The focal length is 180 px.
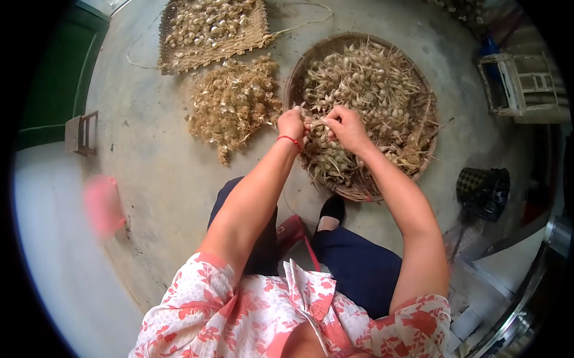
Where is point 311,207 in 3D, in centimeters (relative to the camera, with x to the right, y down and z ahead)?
(5.1, 10.2, 61.5)

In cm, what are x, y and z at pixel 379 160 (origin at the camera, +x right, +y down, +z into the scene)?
(15.7, -3.1, 32.4)

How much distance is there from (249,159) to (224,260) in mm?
424

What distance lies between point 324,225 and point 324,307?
0.381 metres

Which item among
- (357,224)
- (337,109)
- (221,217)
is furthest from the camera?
(357,224)

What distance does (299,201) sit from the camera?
62.5cm

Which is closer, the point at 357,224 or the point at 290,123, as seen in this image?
the point at 290,123

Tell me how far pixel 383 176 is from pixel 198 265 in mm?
333

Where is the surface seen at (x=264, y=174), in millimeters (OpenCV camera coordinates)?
(-56, -6, 330)

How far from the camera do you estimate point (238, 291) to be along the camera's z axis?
8.32 inches

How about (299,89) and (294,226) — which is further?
(299,89)

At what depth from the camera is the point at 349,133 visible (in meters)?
0.343

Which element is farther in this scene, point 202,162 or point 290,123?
point 202,162

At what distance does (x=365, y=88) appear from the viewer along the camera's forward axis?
1.619ft

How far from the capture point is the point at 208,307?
0.145 metres

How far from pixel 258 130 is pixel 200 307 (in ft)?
1.717

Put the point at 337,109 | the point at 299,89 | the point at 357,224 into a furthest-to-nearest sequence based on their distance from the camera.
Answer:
the point at 357,224
the point at 299,89
the point at 337,109

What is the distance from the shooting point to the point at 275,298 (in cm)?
21.1

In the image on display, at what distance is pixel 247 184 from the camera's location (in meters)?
0.316

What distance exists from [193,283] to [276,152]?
0.268 m

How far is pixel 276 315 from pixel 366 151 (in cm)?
31.6

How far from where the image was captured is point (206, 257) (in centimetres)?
20.4

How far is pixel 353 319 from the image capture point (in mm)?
189
